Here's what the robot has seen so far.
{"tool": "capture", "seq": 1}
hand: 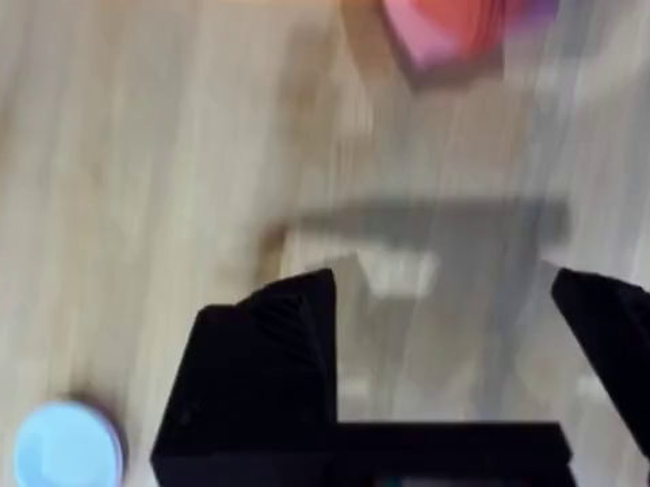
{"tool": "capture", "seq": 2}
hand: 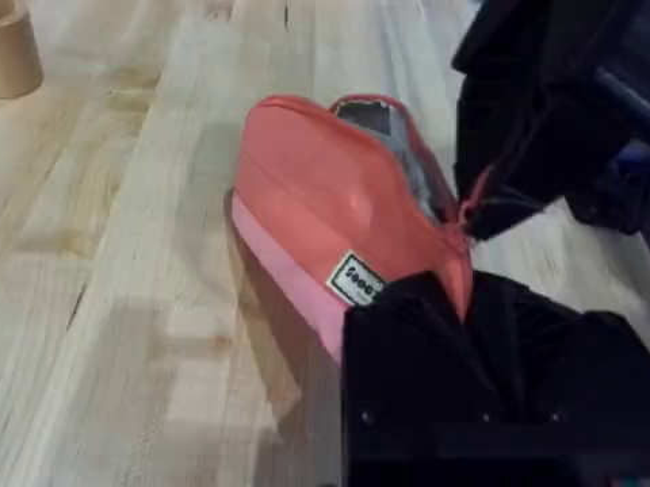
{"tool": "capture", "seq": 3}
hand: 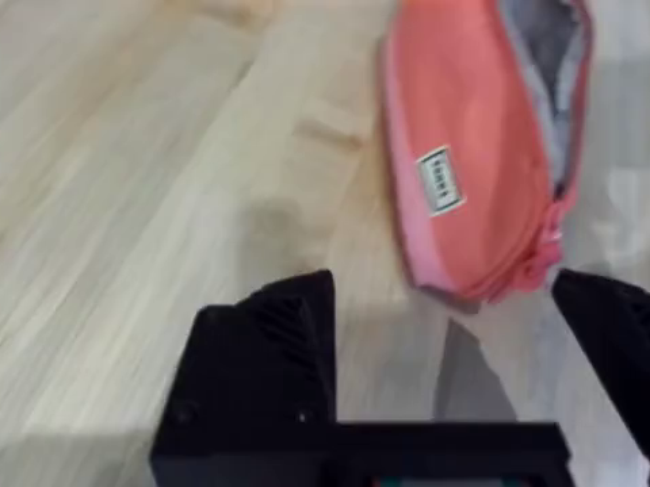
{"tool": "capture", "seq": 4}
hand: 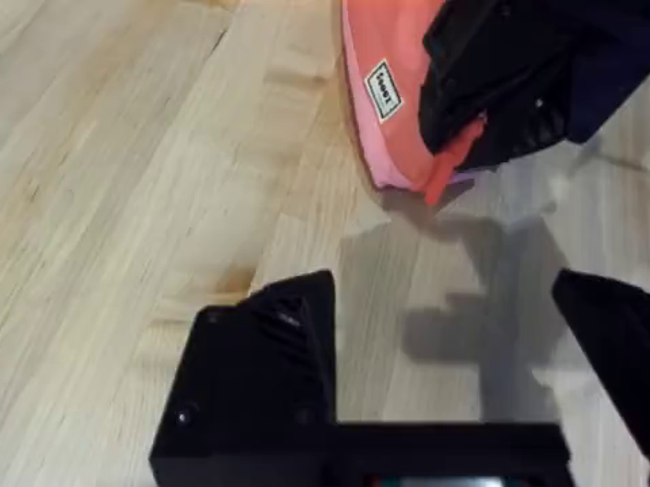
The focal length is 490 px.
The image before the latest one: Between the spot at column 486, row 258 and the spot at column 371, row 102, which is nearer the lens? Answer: Between the spot at column 371, row 102 and the spot at column 486, row 258, the lens is nearest to the spot at column 486, row 258.
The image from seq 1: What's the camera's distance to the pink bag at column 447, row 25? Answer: Seen from the camera, the pink bag at column 447, row 25 lies at a depth of 26.1 cm.
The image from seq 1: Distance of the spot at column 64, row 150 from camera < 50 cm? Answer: Yes.
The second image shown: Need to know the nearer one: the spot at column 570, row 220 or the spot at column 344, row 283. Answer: In the depth comparison of the spot at column 570, row 220 and the spot at column 344, row 283, the closer one is the spot at column 344, row 283.
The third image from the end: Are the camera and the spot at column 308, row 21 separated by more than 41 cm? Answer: Yes.
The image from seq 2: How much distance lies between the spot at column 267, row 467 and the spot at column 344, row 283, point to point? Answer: The 3D distance between the spot at column 267, row 467 and the spot at column 344, row 283 comes to 11.3 cm.
